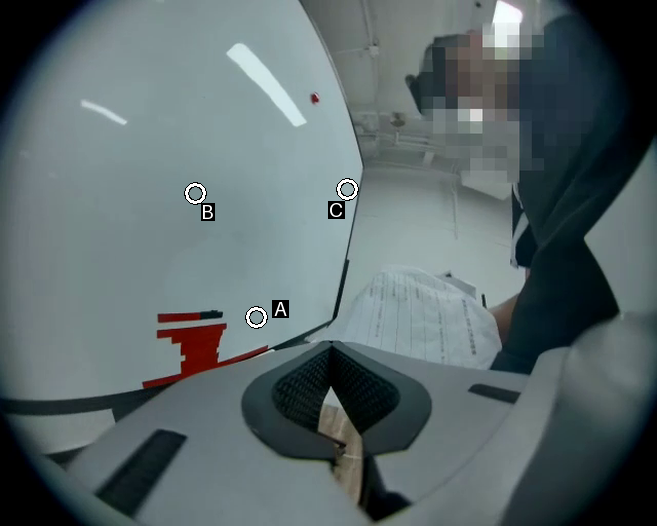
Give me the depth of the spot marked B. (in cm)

14.5 cm.

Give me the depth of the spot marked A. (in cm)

28.7 cm.

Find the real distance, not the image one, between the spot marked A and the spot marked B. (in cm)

24.1 cm.

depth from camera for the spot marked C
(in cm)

64.7 cm.

